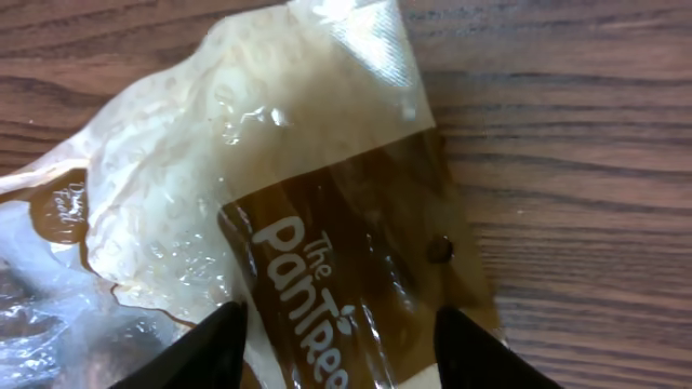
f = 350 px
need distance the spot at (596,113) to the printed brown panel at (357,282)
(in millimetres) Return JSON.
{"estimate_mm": 78}
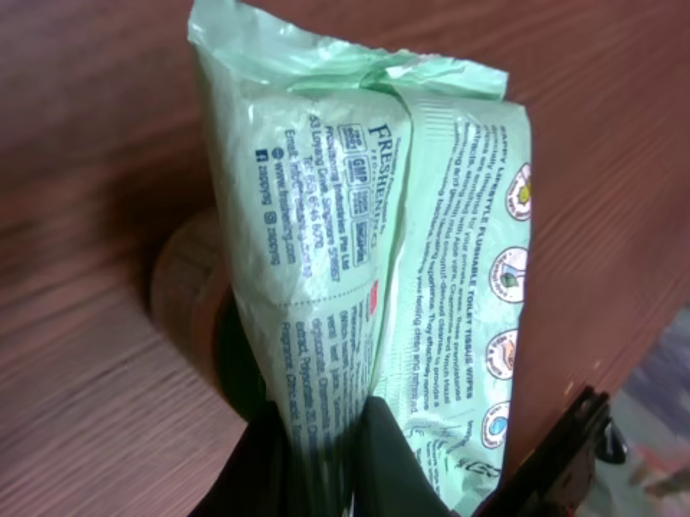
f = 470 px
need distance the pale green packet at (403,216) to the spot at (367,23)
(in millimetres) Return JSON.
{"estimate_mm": 150}
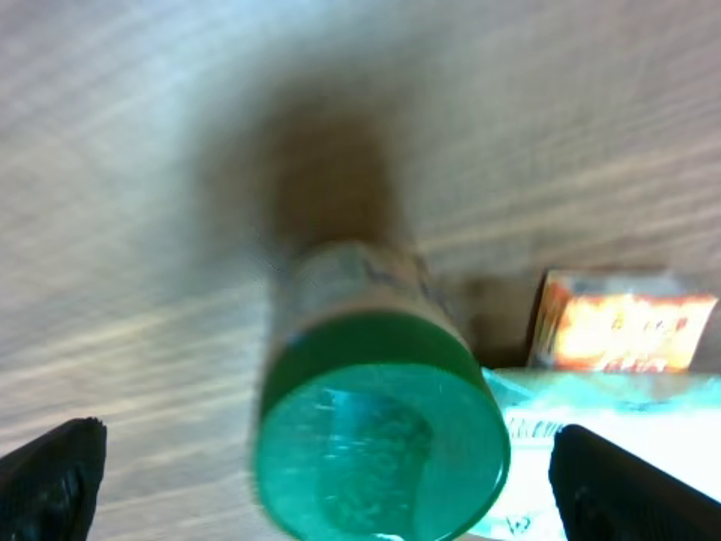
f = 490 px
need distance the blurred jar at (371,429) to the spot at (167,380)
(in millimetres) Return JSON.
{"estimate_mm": 121}
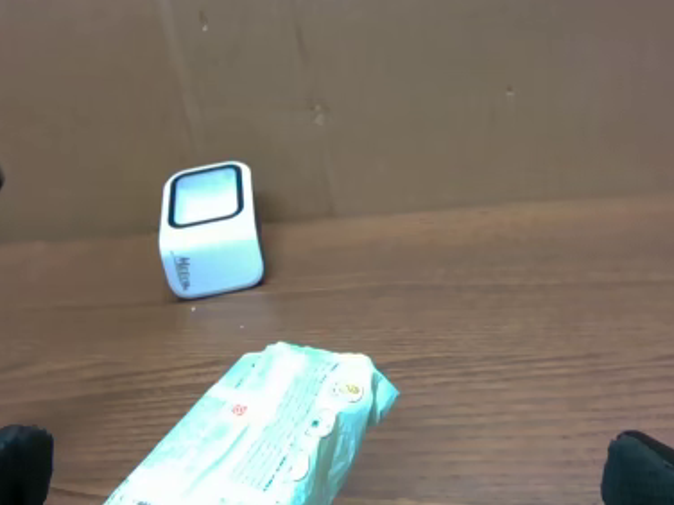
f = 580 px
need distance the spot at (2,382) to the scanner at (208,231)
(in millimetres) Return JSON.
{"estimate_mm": 209}
